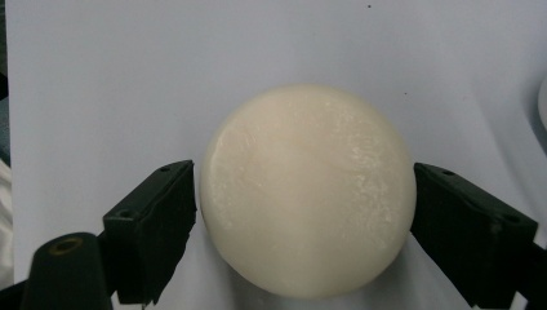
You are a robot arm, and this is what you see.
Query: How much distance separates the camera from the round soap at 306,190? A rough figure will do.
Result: roughly 77 mm
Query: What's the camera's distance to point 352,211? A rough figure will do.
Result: roughly 75 mm
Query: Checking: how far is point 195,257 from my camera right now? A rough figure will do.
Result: roughly 110 mm
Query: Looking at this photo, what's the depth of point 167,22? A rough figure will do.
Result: roughly 135 mm
